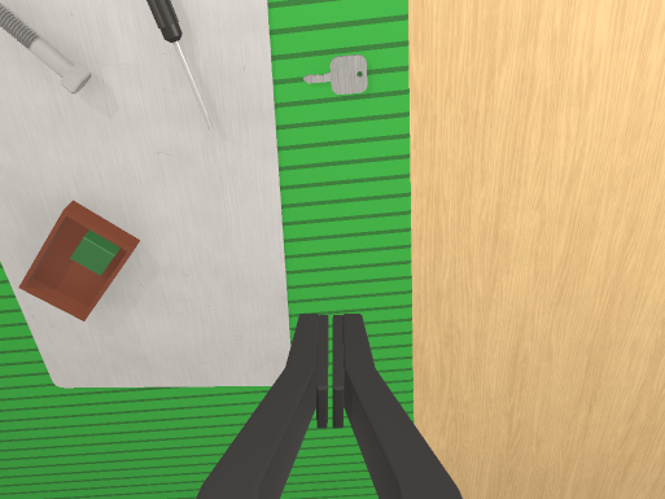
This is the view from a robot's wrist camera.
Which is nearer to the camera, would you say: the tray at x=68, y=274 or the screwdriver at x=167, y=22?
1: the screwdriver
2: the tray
1
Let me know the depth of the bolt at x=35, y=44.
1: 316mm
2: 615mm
1
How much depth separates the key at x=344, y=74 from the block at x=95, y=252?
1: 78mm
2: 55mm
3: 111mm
2
